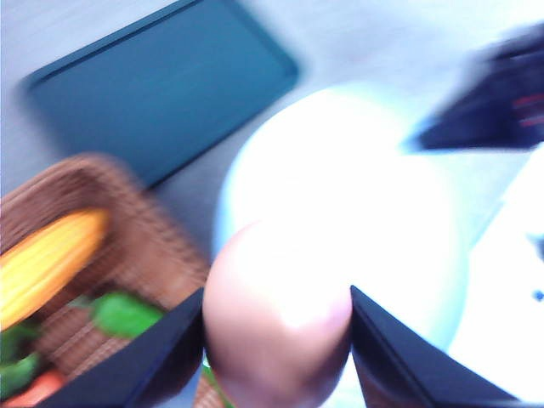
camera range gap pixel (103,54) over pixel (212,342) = 0.312 m
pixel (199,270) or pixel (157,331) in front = pixel (157,331)
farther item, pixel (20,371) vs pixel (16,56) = pixel (16,56)
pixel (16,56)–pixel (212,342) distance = 0.430 m
